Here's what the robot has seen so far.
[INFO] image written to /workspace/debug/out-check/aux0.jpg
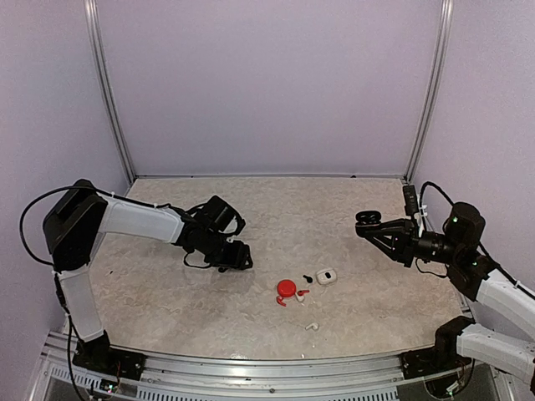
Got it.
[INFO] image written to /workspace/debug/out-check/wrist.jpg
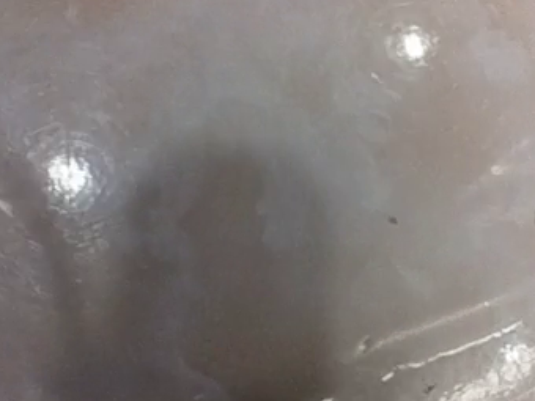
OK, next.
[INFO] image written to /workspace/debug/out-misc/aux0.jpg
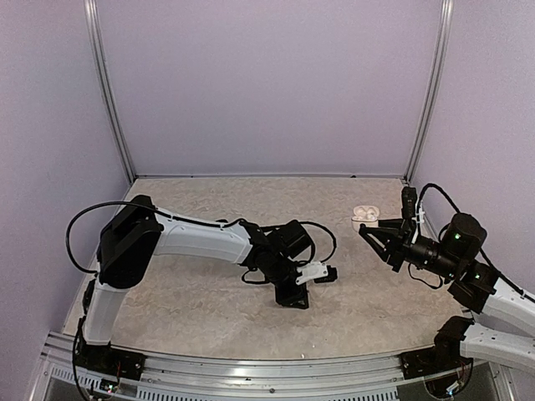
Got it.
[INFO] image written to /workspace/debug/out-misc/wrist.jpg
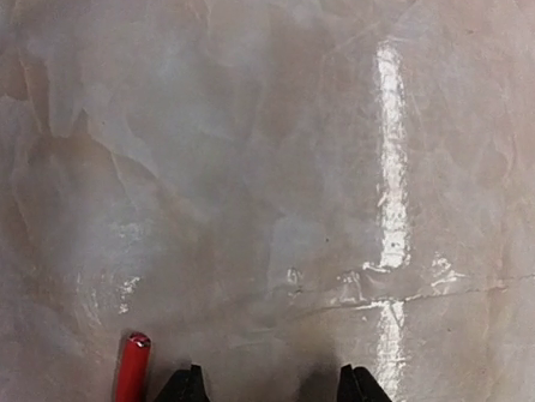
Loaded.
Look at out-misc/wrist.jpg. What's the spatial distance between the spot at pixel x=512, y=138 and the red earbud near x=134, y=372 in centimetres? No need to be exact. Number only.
12

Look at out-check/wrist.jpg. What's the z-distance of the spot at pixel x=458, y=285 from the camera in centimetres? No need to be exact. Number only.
11

